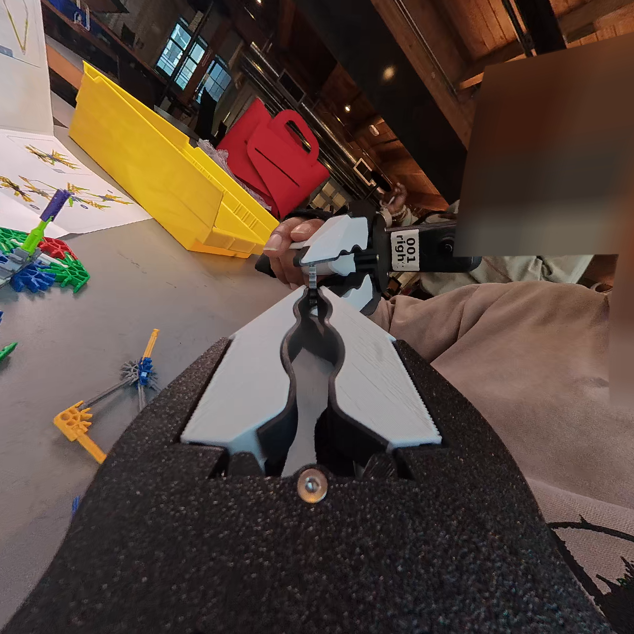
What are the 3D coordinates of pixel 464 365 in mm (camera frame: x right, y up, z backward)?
(190, -63, -342)

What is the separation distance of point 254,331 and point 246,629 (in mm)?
76

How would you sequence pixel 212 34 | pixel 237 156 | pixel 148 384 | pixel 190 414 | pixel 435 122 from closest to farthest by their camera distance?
pixel 190 414, pixel 148 384, pixel 237 156, pixel 435 122, pixel 212 34

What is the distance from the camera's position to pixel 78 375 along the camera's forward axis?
0.518ft

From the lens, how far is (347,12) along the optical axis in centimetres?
295.1

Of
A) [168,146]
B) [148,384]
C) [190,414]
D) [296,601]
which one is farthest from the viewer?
[168,146]

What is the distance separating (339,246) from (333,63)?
6226 mm

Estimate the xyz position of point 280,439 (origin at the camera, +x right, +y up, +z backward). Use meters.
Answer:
(-0.010, -0.033, -0.071)

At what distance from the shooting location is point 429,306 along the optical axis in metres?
0.436

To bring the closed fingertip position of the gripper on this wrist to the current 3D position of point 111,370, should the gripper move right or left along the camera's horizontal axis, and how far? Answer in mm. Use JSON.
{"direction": "left", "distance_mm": 135}

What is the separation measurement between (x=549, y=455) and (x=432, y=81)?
444.3cm

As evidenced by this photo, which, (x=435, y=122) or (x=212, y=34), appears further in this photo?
(x=212, y=34)

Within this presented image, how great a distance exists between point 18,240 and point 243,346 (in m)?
0.224

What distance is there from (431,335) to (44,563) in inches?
16.83

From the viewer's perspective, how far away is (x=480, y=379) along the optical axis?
31.4 centimetres

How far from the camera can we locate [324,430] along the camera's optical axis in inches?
11.03

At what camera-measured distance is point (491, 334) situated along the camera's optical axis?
351 millimetres

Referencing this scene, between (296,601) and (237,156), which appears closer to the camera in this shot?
(296,601)

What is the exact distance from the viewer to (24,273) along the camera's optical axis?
17.6 centimetres

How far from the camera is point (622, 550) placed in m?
0.183

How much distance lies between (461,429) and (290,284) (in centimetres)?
23.9

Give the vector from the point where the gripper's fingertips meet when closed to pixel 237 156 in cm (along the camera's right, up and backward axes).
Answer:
(-26.2, 51.8, -72.7)

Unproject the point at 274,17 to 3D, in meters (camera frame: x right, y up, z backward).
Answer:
(-0.745, 5.226, -4.634)

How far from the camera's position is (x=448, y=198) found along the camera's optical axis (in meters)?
4.087

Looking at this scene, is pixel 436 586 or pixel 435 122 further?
pixel 435 122

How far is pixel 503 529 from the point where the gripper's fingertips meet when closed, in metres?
0.122

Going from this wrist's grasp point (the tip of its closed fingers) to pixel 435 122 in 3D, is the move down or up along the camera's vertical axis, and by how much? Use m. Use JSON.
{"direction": "up", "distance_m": 2.558}
